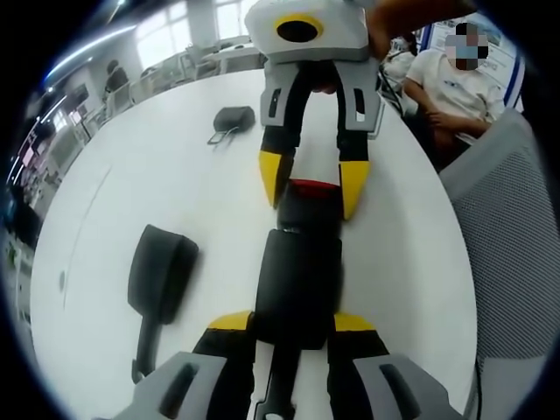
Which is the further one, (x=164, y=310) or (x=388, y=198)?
(x=388, y=198)

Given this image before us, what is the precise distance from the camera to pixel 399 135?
22.9 cm

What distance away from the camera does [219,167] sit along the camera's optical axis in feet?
0.621

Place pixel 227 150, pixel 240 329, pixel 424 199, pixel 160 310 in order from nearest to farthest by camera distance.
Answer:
pixel 240 329 → pixel 160 310 → pixel 424 199 → pixel 227 150

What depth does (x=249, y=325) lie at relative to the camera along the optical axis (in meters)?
0.085

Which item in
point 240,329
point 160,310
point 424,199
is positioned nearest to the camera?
point 240,329

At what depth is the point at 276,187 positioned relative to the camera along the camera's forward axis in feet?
0.510

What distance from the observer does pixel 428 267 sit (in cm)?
12.6

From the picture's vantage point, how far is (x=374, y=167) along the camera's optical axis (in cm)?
18.6

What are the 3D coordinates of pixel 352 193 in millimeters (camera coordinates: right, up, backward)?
(50, 24, -136)

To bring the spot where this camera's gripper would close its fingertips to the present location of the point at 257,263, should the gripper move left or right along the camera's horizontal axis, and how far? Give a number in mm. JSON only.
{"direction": "left", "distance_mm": 26}

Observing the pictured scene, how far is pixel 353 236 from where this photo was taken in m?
0.144

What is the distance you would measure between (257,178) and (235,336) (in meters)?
0.144

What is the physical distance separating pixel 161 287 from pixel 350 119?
0.185 meters

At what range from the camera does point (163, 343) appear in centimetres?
9.8

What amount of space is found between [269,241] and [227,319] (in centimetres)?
5.5

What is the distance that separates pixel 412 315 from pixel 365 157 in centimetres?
12.8

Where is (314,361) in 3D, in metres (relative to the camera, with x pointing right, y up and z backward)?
(0.018, -0.091, -0.097)

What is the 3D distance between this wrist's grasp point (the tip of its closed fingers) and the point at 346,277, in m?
0.046

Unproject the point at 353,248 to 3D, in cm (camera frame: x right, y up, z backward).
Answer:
(5.3, -1.9, -13.9)

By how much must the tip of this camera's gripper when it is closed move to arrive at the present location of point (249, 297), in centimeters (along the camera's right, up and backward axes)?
(-3.0, 0.7, -0.6)

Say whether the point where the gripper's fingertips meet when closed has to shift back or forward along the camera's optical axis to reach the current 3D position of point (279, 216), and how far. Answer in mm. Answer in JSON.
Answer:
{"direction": "forward", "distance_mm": 26}

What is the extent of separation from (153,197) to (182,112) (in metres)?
0.252

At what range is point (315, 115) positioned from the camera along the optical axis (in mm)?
247

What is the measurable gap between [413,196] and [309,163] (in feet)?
0.397

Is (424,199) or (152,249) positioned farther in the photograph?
(424,199)

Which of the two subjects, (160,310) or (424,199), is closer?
(160,310)
